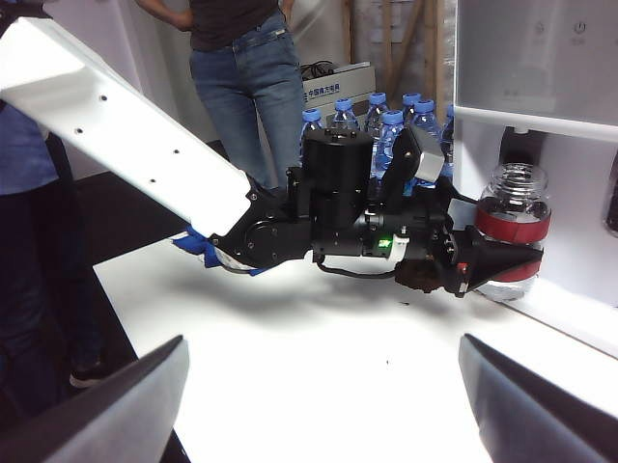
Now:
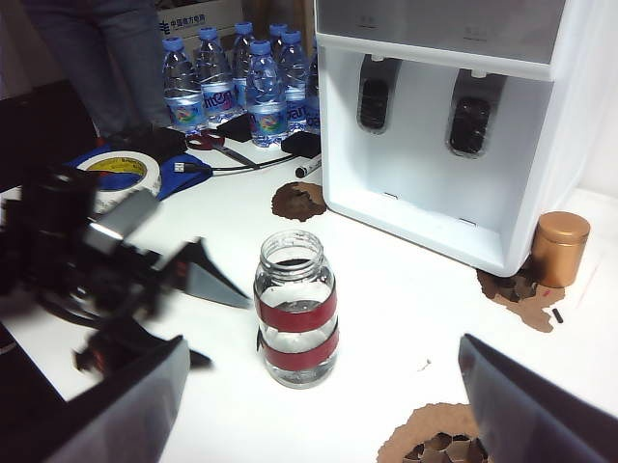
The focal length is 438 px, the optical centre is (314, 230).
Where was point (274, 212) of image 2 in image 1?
[397, 280]
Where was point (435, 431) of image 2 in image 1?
out of view
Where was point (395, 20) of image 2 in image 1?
[544, 94]
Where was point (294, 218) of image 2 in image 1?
[417, 288]
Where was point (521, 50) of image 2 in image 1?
out of view
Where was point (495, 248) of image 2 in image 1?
out of view
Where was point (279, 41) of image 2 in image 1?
[411, 110]
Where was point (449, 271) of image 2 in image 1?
[602, 370]
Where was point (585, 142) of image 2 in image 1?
out of view
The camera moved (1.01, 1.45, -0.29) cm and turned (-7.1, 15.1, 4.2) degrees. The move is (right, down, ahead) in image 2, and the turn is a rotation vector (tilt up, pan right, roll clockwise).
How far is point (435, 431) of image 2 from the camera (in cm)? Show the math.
Same point in image 1: out of view, so can't triangulate
Depth by eye ≈ 34.6 cm
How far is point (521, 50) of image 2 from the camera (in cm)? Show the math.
Same point in image 1: out of view, so can't triangulate
Depth by eye ≈ 34.7 cm
